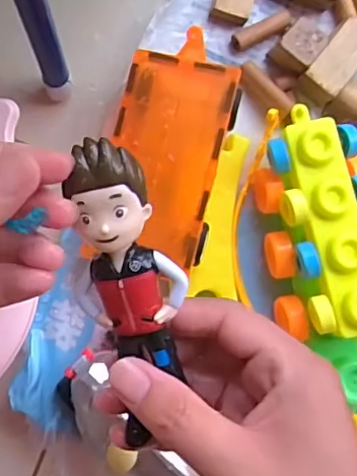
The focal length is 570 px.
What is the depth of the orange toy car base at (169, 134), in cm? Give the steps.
Opposite edges: (199, 26), (143, 244)
True size ≈ 15.9 cm
Size in the image = √((199 - 143)² + (244 - 26)²) = 225 px
Depth = focal length × true size / size in the image = 570 × 15.9 / 225 = 40.3 cm
